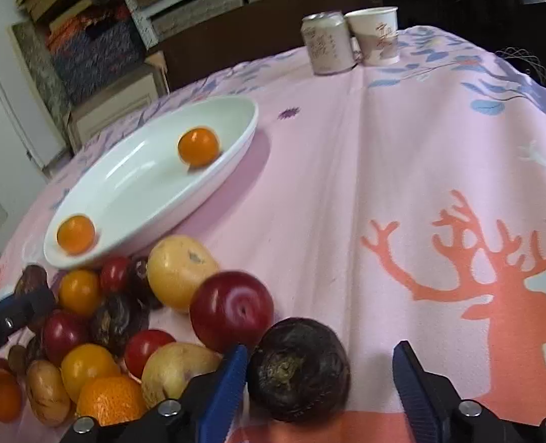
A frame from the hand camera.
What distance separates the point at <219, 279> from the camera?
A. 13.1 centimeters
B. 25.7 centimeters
A
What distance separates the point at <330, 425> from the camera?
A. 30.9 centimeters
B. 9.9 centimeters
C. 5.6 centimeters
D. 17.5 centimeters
B
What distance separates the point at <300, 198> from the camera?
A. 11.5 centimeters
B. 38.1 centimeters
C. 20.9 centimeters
C
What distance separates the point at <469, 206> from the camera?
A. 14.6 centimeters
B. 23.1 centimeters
A
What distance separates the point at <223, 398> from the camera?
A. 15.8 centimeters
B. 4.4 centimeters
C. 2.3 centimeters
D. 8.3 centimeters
D
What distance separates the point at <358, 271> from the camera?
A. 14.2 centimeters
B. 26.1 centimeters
A
